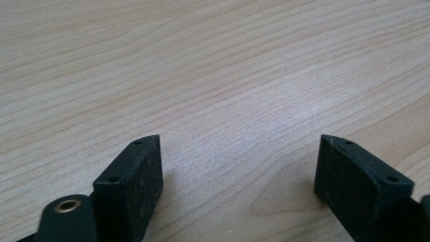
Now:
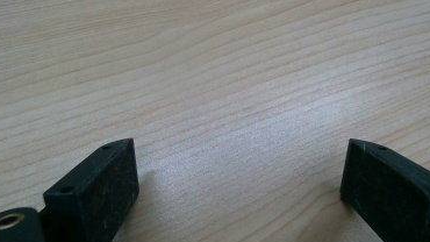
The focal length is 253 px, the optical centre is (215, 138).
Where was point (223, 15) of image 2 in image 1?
[190, 11]
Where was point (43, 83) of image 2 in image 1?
[23, 79]
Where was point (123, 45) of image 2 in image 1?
[98, 42]
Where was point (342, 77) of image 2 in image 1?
[298, 58]
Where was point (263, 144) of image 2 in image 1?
[227, 120]
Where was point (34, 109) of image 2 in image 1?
[15, 102]
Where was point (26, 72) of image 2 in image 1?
[6, 70]
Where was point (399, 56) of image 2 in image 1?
[348, 38]
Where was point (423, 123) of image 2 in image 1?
[369, 94]
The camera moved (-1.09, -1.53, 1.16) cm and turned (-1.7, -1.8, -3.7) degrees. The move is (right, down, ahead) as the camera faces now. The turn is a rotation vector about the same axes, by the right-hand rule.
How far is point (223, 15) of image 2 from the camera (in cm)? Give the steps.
Match in image 1: (190, 11)
Lens distortion: small
With the camera's turn undone = (190, 11) rotated by (1.7, 1.8, 3.7) degrees = (206, 1)
Disparity in x = 206 − 223 = -17 px
Pixels from centre = 206 − 215 = -9 px
Depth = (focal length × move right − pixels from centre × move ahead) / disparity = (253 × (-1.09) − (-9) × 1.16) / (-17) = (-275.77 − (-10.44)) / (-17) = -265.33 / (-17) = 15.6 cm
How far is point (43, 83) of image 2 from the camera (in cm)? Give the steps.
Match in image 1: (23, 79)
Lens distortion: small
With the camera's turn undone = (23, 79) rotated by (1.7, 1.8, 3.7) degrees = (38, 61)
Disparity in y = 61 − 83 = -22 px
Pixels from centre = 61 − 138 = -77 px
Depth = (focal length × move down − pixels from centre × move ahead) / disparity = (253 × (-1.53) − (-77) × 1.16) / (-22) = (-387.09 − (-89.32)) / (-22) = -297.77 / (-22) = 13.5 cm
